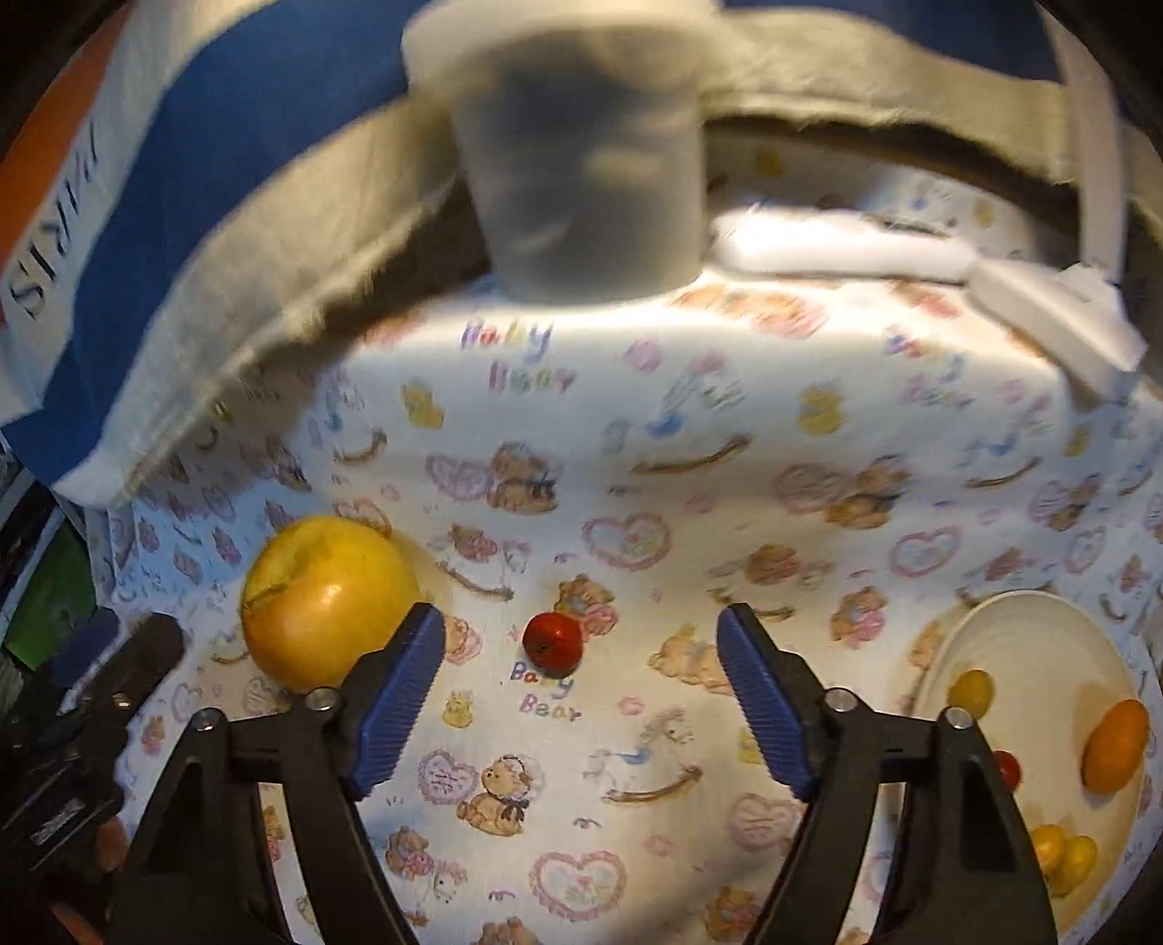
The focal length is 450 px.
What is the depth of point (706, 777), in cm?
15.0
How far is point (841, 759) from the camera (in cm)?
5.5
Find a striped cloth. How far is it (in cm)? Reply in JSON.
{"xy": [300, 179], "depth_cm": 8.9}
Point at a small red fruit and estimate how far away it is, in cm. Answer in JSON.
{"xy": [551, 637], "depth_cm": 18.5}
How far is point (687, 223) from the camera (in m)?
0.123
